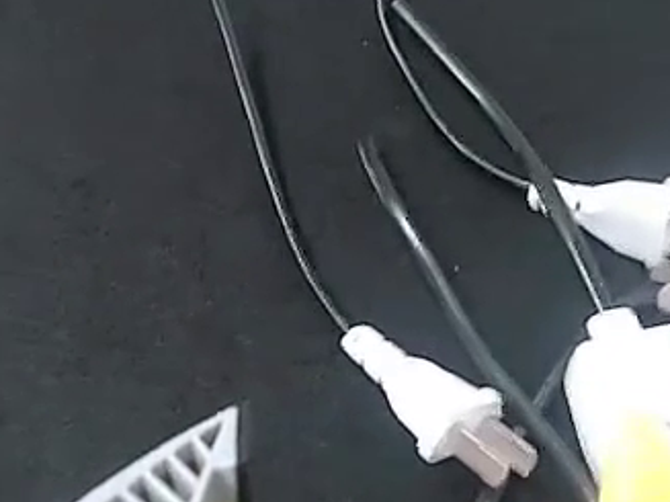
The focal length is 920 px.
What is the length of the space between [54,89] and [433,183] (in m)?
0.134

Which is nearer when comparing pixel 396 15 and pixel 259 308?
pixel 259 308

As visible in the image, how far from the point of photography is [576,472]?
0.228 m

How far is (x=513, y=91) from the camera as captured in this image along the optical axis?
0.994 feet

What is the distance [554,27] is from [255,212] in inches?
4.83

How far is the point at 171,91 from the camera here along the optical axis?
1.022 ft

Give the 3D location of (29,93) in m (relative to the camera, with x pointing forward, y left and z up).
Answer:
(0.315, 0.104, 0.054)

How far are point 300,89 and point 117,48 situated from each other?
0.069 meters

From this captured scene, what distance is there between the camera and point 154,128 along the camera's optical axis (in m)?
0.303

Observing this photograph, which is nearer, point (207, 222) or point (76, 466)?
point (76, 466)

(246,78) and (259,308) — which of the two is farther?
(246,78)

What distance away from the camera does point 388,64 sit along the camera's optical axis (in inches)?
12.32

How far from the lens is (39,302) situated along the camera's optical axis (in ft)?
0.871

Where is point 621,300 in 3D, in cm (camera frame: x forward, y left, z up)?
(25.8, -7.9, -1.4)

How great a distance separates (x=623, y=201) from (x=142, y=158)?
5.79 inches

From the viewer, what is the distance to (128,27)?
33.0 centimetres

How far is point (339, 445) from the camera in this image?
0.779 ft

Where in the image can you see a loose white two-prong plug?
(439, 406)
